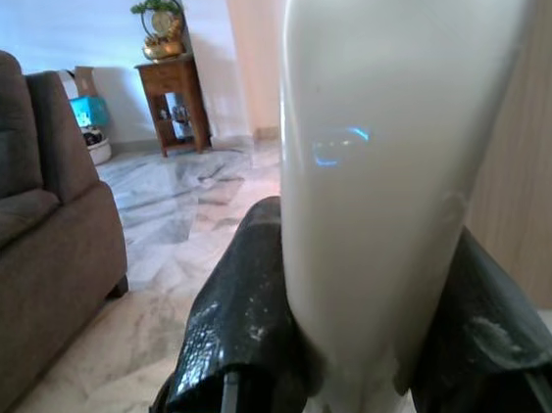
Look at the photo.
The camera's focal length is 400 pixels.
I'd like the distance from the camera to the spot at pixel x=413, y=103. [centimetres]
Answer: The distance from the camera to the spot at pixel x=413, y=103 is 5.9 cm.
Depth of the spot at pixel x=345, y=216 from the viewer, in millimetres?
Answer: The camera is separated from the spot at pixel x=345, y=216 by 66 mm.
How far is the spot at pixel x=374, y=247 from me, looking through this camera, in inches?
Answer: Measured from the camera, the spot at pixel x=374, y=247 is 2.6 in away.
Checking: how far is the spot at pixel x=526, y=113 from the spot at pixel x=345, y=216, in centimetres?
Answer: Measured point to point, the spot at pixel x=526, y=113 and the spot at pixel x=345, y=216 are 101.3 cm apart.
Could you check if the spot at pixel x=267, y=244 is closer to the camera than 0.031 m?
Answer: no
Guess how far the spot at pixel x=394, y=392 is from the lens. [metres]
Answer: Looking through the camera, the spot at pixel x=394, y=392 is about 0.067 m away.
